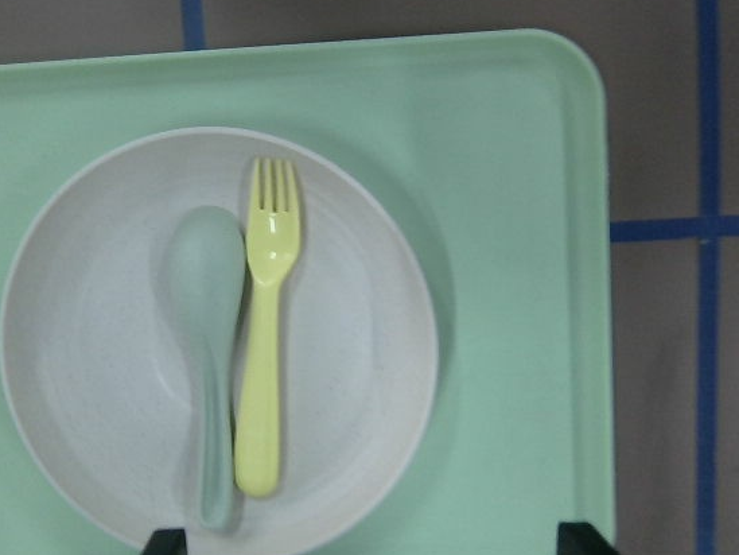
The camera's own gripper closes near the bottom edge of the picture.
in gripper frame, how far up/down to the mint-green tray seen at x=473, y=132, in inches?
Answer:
5.1 in up
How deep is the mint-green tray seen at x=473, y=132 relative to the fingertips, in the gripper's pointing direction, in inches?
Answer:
5.8 in
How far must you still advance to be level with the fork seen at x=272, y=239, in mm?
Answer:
140 mm
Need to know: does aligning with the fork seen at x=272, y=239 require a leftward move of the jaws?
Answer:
Yep
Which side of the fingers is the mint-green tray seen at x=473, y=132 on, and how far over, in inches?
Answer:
2.3 in to the right
